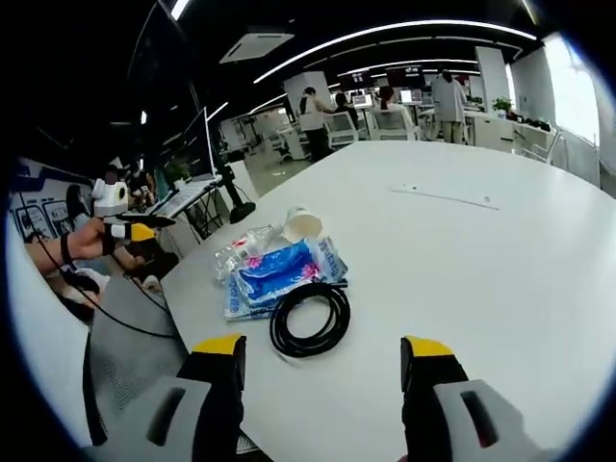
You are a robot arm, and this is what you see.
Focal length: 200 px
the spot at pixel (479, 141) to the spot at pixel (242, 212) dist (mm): 3157
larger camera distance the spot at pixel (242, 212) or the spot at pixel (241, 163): spot at pixel (241, 163)
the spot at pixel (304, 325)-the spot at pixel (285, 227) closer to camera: spot at pixel (304, 325)
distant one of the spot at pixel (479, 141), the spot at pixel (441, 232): spot at pixel (479, 141)
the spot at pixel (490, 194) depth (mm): 366
